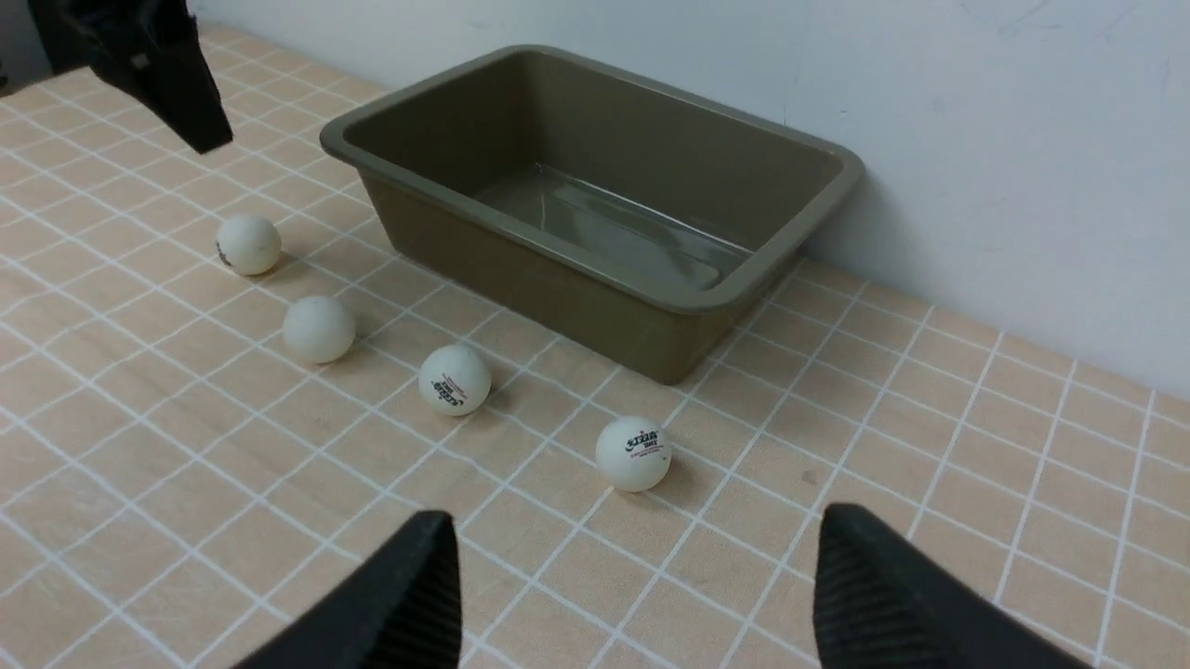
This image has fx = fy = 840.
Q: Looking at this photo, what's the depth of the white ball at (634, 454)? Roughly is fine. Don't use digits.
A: Forty-two centimetres.
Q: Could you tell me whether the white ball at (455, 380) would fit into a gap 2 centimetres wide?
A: No.
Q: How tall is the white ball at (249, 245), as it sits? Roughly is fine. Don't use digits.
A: Three centimetres.
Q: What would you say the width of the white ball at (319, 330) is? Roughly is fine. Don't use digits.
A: Four centimetres.
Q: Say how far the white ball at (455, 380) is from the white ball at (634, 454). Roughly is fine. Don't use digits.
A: Eleven centimetres.
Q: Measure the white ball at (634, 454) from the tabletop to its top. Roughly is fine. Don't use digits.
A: Four centimetres.
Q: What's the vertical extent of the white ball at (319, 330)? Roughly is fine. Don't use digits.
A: Four centimetres.
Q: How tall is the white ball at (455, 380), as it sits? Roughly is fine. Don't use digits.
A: Four centimetres.
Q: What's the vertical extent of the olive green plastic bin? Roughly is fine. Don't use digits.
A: Nine centimetres.
